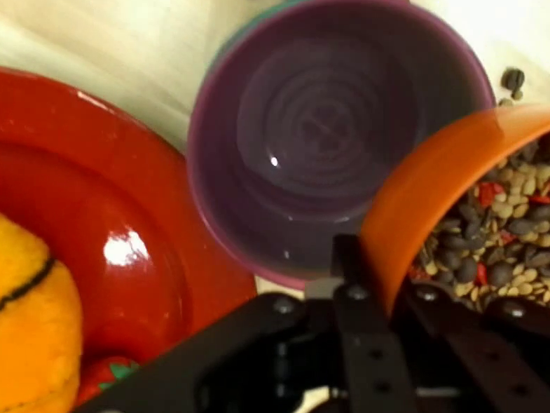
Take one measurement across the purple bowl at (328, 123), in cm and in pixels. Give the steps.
Actual size: about 11.4 cm
Edge pixels: (209, 227), (423, 9)
Size in the image = sqrt((423 - 209)^2 + (227 - 9)^2) = 305 px
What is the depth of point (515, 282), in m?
0.188
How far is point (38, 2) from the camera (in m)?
0.219
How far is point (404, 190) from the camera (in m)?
0.145
